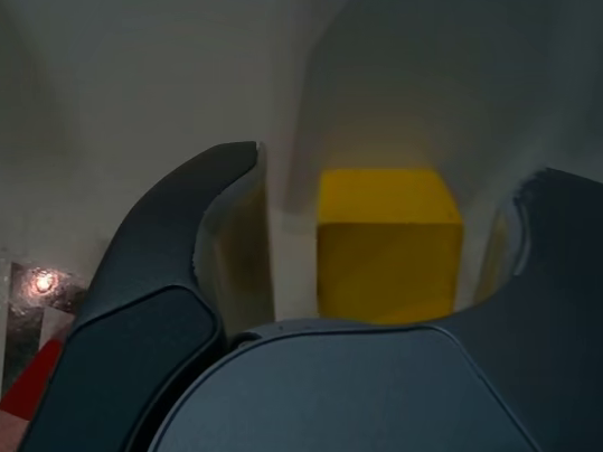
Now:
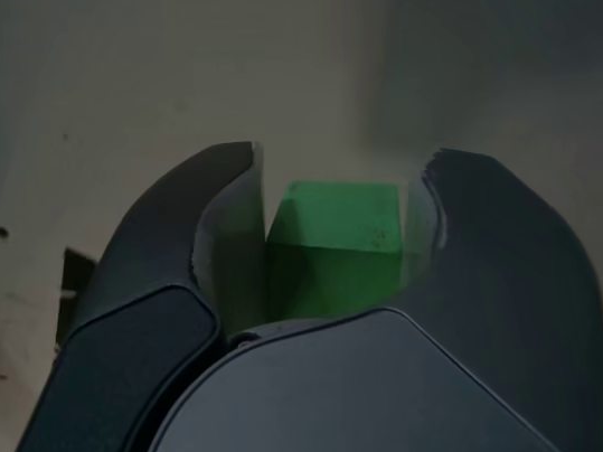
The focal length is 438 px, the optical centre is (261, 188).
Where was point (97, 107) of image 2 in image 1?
out of view
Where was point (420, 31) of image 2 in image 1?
out of view
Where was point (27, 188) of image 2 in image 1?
out of view
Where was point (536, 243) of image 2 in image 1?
on the gripper
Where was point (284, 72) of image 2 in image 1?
out of view
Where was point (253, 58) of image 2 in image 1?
out of view
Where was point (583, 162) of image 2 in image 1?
out of view
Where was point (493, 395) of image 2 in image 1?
on the gripper
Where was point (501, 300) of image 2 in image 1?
on the gripper
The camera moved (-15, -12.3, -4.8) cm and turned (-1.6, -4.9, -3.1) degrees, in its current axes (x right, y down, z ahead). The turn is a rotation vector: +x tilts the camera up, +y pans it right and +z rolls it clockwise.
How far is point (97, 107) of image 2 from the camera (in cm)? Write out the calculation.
In image 1: out of view, so can't triangulate
Depth ~ 20.1 cm
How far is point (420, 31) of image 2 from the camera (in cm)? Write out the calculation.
In image 1: out of view, so can't triangulate
Depth ~ 15.4 cm
